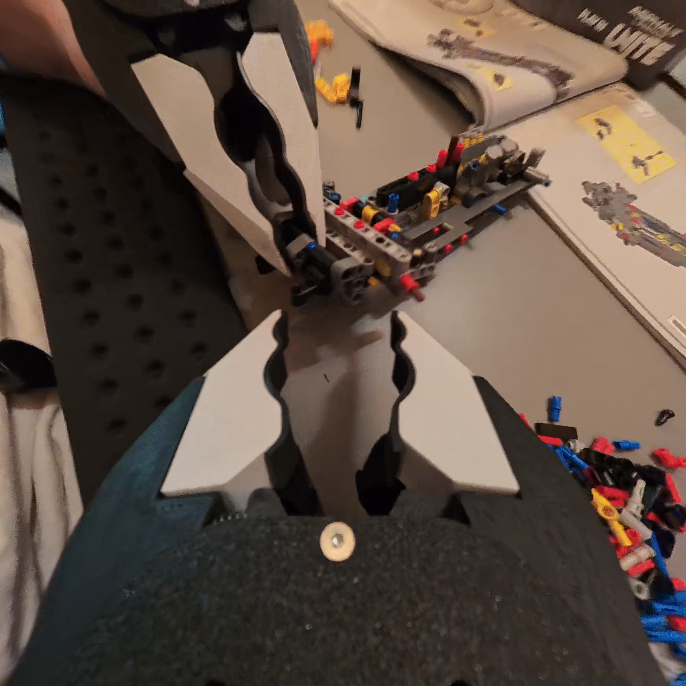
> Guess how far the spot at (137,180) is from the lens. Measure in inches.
Around 7.6 in.
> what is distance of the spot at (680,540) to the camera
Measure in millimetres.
Around 163 mm.
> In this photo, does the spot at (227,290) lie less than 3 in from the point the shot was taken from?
nope
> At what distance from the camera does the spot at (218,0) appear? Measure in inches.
Looks like 4.7 in.
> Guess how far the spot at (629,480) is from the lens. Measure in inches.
Roughly 6.5 in.
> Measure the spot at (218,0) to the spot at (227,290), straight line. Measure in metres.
roughly 0.128 m
